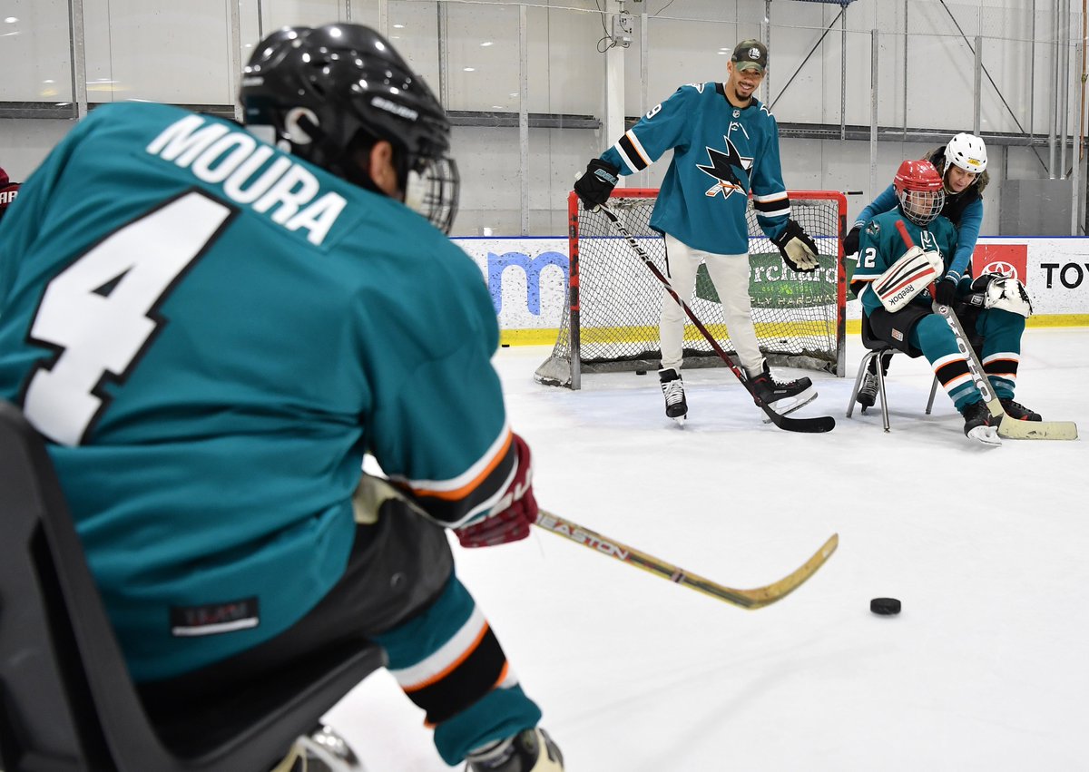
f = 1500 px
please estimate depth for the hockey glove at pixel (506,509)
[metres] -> 2.63 m.
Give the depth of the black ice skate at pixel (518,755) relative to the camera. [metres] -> 2.53 m.
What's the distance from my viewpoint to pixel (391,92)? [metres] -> 2.36 m.
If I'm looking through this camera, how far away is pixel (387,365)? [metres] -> 2.17 m.
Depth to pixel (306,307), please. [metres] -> 2.11 m.
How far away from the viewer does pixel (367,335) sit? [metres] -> 2.14 m.
